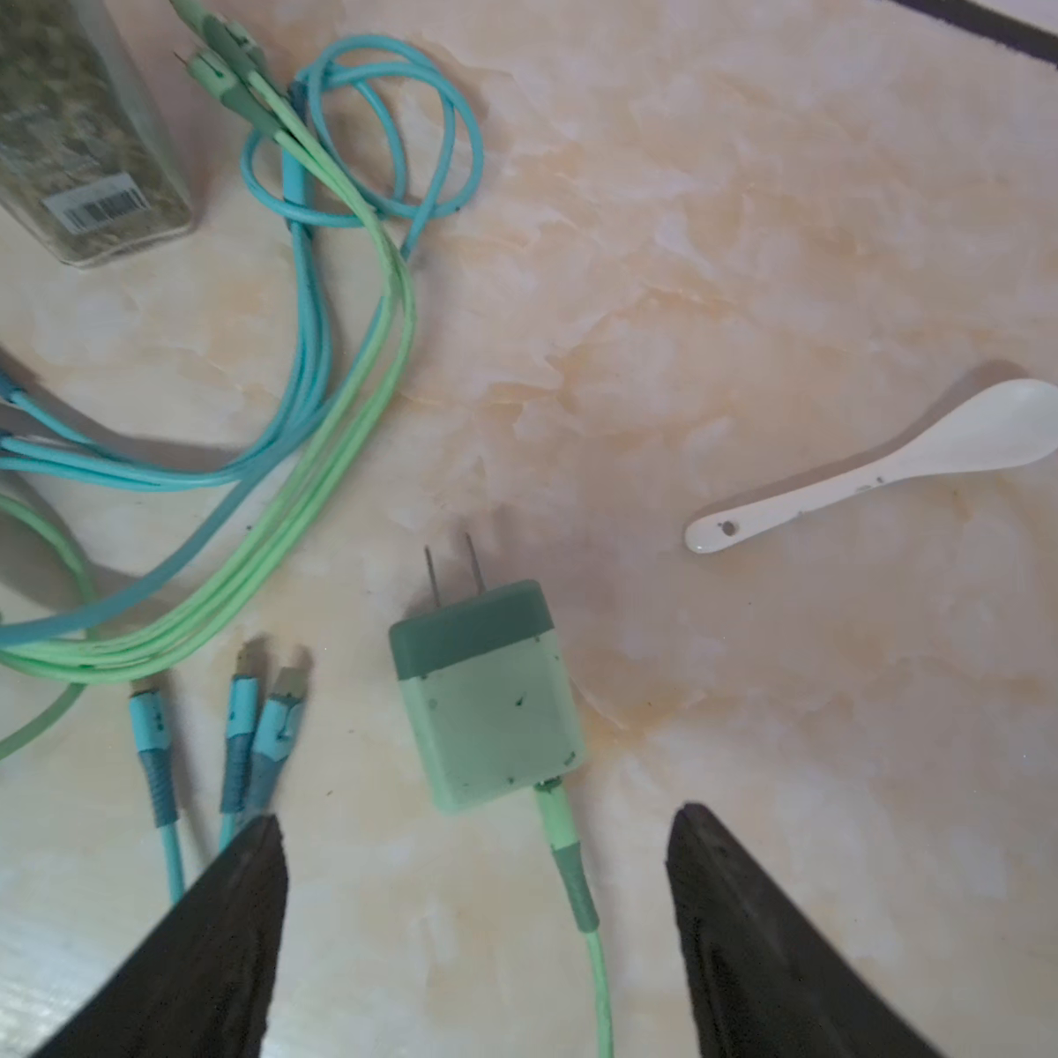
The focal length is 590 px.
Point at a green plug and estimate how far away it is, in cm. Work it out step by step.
Position in the image: (480, 670)
Edge pixels: (401, 692), (559, 646)
Span in the image = √((559 − 401)² + (692 − 646)²) = 165 px
True span ≈ 4.0 cm
Distance from the camera = focal length × true span ÷ span in the image = 590 × 4.0 ÷ 165 = 14.3 cm
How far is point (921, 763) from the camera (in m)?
0.177
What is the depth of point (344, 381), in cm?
18.0
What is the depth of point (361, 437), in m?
0.165
